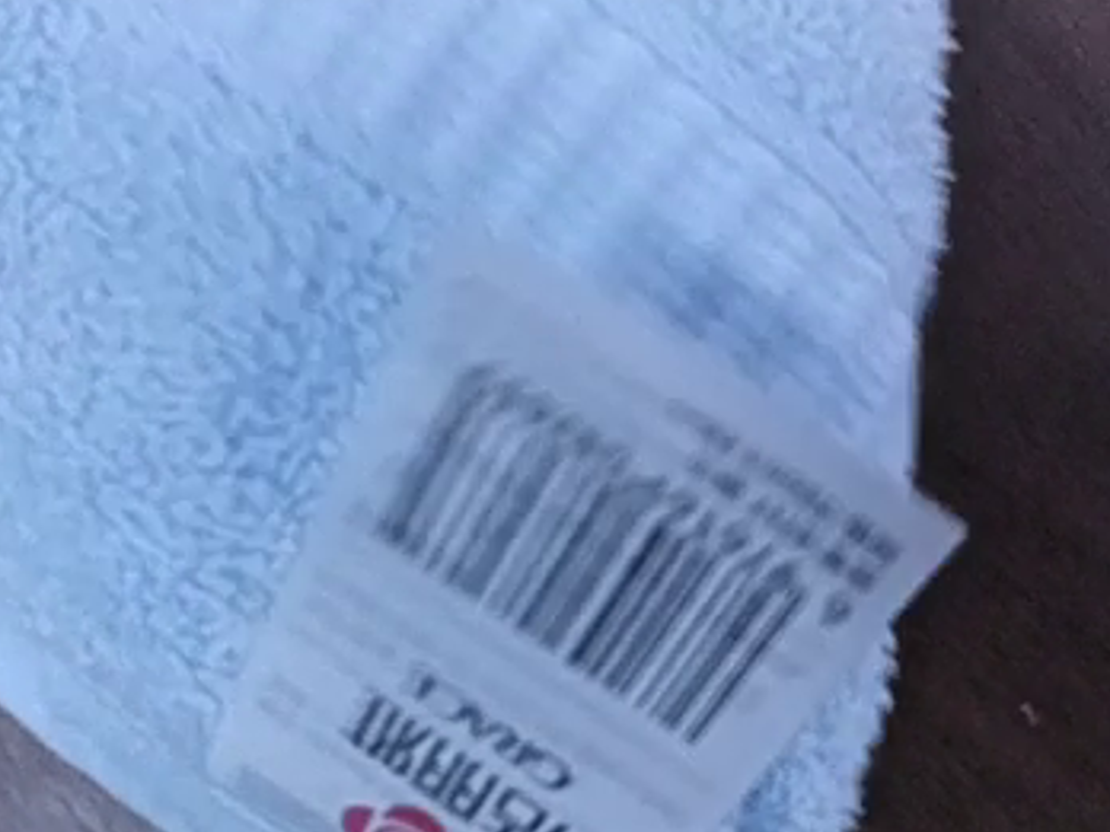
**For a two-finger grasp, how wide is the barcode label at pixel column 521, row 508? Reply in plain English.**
It measures about 1.5 cm.

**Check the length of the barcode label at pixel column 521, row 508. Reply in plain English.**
close to 3.0 cm

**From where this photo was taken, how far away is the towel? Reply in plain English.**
Approximately 8.2 cm.

